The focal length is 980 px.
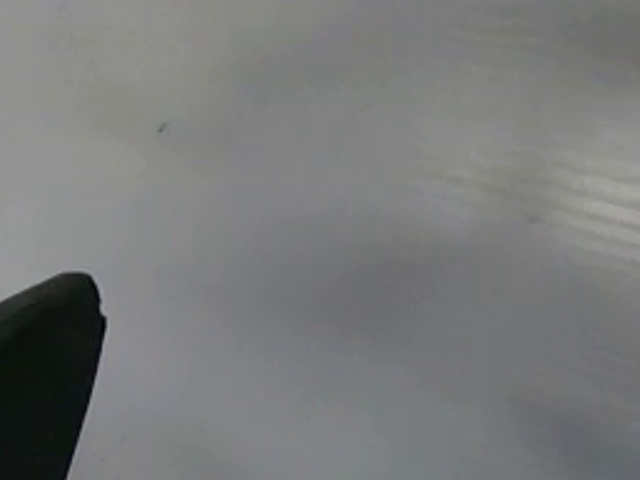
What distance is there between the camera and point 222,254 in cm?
28.7

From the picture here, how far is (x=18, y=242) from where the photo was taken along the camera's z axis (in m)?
0.351

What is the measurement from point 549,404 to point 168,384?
0.122m

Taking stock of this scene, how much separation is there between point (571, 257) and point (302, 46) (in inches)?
4.16

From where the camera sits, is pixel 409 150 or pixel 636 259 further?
pixel 409 150

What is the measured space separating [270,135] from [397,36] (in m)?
0.049

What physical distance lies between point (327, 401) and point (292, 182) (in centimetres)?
6.1

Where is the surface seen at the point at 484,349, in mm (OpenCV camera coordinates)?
(39, 25, 227)

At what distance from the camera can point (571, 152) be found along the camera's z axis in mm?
220

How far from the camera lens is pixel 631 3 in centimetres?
21.5

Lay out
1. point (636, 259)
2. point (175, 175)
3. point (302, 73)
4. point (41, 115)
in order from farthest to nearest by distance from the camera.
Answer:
point (41, 115), point (175, 175), point (302, 73), point (636, 259)

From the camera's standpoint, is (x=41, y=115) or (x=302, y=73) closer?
(x=302, y=73)

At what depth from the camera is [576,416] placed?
0.211m

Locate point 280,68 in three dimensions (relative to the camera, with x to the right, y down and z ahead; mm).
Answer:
(-11, -50, 282)

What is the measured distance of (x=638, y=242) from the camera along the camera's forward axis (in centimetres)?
20.6

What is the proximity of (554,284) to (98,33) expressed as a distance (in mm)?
195

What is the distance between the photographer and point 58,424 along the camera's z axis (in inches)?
5.47

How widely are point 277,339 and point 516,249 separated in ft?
0.247

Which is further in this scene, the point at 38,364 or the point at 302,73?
the point at 302,73

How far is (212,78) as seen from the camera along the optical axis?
300 millimetres

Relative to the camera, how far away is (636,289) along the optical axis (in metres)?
0.205

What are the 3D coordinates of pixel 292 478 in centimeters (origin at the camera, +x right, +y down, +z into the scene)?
(-0.6, 6.1, 25.9)

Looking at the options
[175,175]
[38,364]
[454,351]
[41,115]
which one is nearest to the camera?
[38,364]
